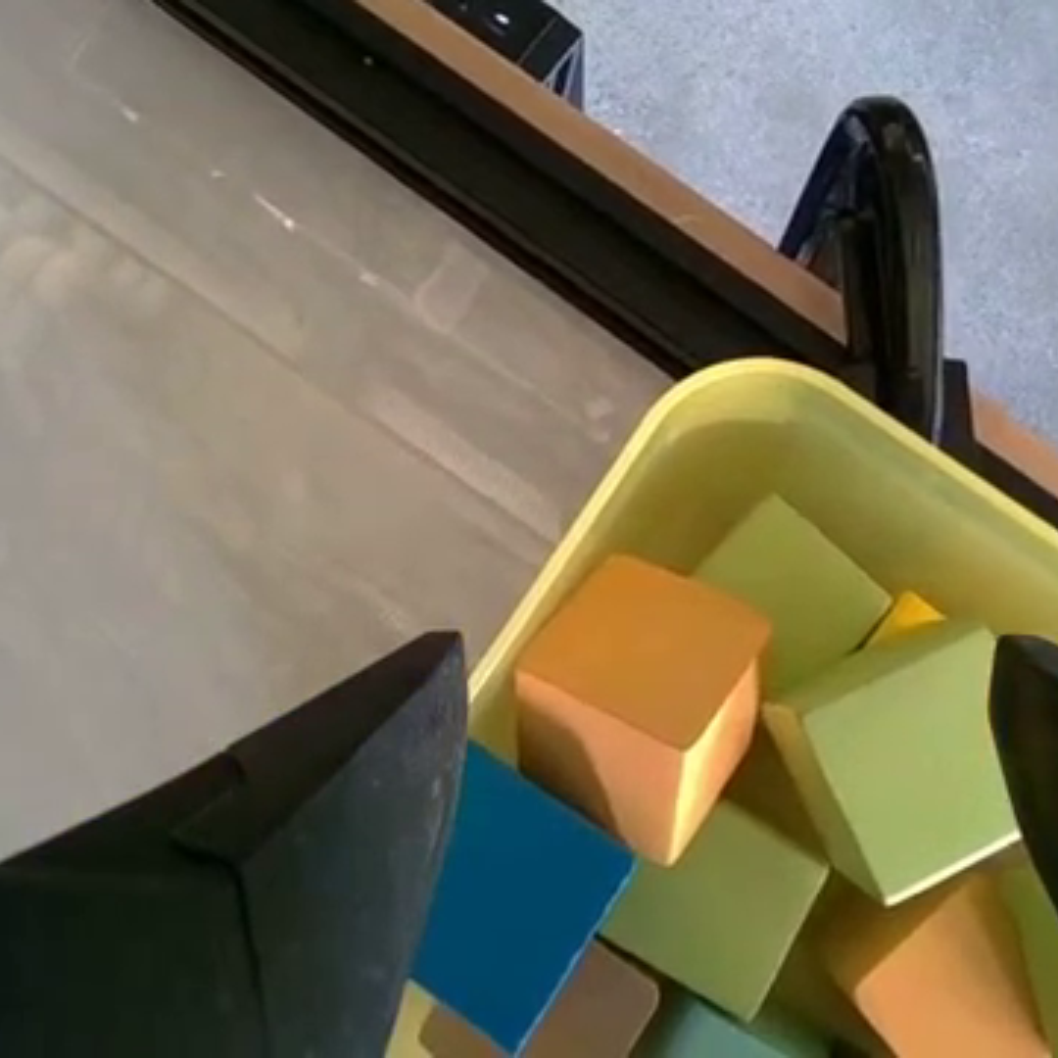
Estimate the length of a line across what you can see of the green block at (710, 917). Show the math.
True span ≈ 2.8 cm
Edge pixels: (674, 980), (766, 823)
Span in the image = √((766 − 674)² + (980 − 823)²) = 182 px
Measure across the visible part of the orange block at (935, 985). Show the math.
True span ≈ 2.7 cm
Edge pixels: (858, 1008), (1022, 961)
Span in the image = √((1022 − 858)² + (1008 − 961)²) = 171 px
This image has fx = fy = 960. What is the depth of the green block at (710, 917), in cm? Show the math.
Distance from the camera = focal length × true span ÷ span in the image = 960 × 2.8 ÷ 182 = 14.8 cm
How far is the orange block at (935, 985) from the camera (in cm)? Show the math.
Distance from the camera = focal length × true span ÷ span in the image = 960 × 2.7 ÷ 171 = 15.2 cm
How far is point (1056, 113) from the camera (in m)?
1.148
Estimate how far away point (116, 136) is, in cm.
20.8
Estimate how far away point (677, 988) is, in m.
0.153
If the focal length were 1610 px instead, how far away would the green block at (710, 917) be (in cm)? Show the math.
Distance from the camera = focal length × true span ÷ span in the image = 1610 × 2.8 ÷ 182 = 24.8 cm
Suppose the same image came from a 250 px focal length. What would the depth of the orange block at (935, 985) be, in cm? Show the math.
Distance from the camera = focal length × true span ÷ span in the image = 250 × 2.7 ÷ 171 = 3.9 cm
